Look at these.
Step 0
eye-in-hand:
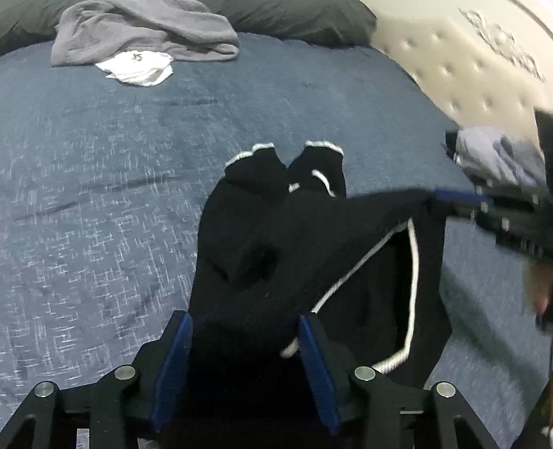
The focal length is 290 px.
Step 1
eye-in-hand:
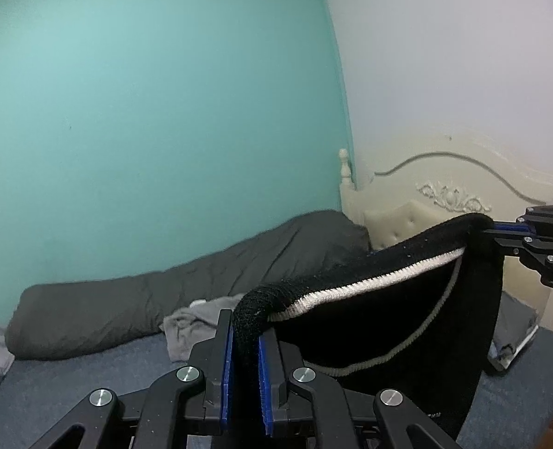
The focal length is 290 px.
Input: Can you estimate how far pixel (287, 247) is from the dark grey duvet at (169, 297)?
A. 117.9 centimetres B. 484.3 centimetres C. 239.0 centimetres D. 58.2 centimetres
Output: D. 58.2 centimetres
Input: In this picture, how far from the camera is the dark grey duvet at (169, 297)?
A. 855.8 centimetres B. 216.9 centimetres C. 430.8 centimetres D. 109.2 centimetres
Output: D. 109.2 centimetres
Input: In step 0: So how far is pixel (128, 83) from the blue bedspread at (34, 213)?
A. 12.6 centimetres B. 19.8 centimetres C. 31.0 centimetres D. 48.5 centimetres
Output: C. 31.0 centimetres
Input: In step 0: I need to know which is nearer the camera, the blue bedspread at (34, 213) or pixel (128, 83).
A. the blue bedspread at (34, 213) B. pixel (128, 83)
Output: A. the blue bedspread at (34, 213)
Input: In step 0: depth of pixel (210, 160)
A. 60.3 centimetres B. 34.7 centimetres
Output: B. 34.7 centimetres
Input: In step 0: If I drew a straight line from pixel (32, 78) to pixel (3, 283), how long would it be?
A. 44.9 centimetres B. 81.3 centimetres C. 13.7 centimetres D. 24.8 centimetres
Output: A. 44.9 centimetres
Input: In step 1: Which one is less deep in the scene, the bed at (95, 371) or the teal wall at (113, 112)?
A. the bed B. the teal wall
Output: A. the bed
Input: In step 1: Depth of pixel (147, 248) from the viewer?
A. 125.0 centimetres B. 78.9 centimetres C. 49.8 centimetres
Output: A. 125.0 centimetres
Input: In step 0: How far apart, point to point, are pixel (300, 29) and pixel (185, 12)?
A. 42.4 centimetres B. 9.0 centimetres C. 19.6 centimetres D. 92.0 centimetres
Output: A. 42.4 centimetres
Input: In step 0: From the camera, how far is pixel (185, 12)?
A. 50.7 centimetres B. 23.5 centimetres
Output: A. 50.7 centimetres
